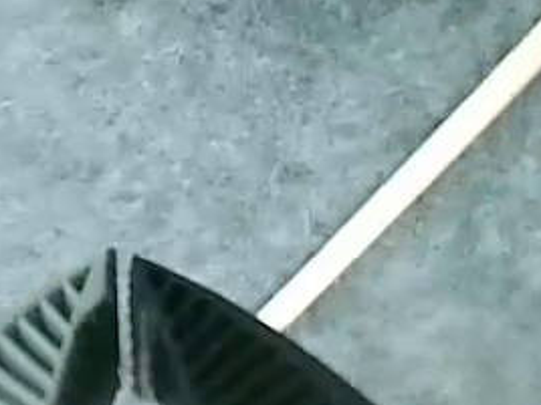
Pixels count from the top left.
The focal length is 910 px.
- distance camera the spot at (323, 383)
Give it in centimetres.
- 10.5 centimetres
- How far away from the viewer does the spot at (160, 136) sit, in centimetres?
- 17.3 centimetres
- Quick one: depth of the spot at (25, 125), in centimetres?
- 17.4 centimetres
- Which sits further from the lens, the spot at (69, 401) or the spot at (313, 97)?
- the spot at (313, 97)
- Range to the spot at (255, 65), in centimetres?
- 16.7 centimetres
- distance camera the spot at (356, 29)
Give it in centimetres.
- 16.3 centimetres
